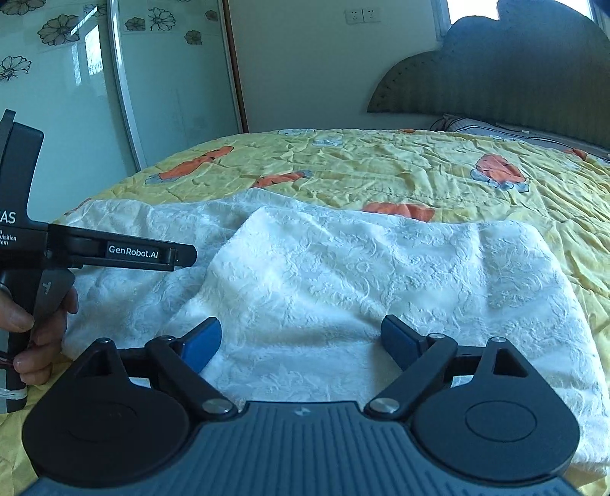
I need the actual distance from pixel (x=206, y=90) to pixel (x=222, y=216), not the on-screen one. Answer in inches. About 51.2 in.
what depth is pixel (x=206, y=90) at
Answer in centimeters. It's roughly 122.4 cm from the lens.
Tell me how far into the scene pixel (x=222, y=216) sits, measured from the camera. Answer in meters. Close to 0.283 m.
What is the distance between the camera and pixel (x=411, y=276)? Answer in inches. The camera is 6.6 in from pixel (x=411, y=276).
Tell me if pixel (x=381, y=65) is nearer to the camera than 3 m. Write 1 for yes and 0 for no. 1
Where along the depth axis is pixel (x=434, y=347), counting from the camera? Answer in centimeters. About 8.3 cm.
